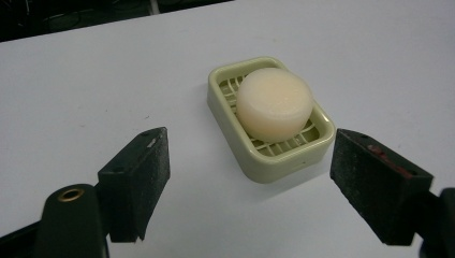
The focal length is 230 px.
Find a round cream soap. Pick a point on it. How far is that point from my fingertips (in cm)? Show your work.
Where the fingertips would meet: pixel (247, 144), depth ≈ 11.4 cm
Round cream soap: pixel (275, 103), depth ≈ 19.0 cm
Ahead = object depth − fingertip depth = 19.0 − 11.4 = 7.6 cm
Right of the fingertips ≈ 2.9 cm
Down from the fingertips ≈ -2.8 cm
Total distance = √(ahead² + right² + down²) = √(7.6² + 2.9² + (-2.8)²) = 8.6 cm
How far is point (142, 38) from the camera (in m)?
0.314
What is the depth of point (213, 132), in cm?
23.3
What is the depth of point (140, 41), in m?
0.310
